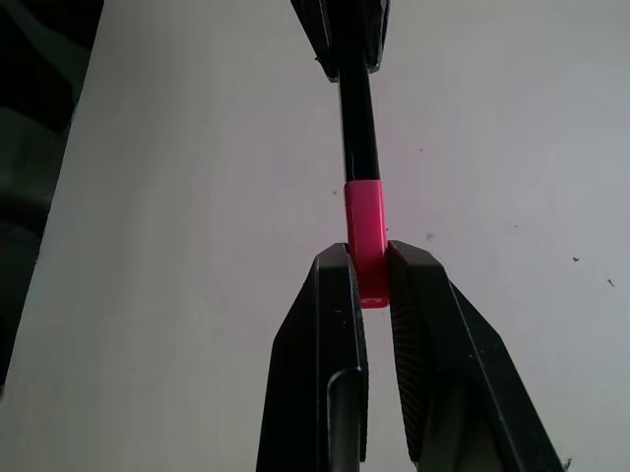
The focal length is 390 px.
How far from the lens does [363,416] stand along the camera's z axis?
0.063 metres

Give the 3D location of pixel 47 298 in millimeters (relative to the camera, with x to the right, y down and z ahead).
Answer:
(-112, 27, 165)

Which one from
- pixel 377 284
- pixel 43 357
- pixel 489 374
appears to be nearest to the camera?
pixel 489 374

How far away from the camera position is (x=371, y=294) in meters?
0.096

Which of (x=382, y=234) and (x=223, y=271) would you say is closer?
(x=382, y=234)

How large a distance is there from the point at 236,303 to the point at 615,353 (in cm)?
17.6

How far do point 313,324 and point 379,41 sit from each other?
93 mm

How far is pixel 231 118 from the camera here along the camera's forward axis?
8.44 inches

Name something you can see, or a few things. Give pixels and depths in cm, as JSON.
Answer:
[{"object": "cap", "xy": [364, 220], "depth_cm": 10.1}]

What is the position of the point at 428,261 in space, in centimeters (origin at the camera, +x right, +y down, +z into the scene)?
(2.5, 0.5, 8.1)

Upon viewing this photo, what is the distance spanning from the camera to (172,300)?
17.0 centimetres

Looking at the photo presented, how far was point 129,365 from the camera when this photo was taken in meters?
0.157

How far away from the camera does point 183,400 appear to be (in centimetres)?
15.3

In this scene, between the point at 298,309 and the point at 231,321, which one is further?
the point at 231,321

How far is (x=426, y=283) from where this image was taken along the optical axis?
2.90 inches

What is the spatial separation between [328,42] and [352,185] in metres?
0.046

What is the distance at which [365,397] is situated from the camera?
0.063 meters

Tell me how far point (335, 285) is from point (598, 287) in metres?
0.184
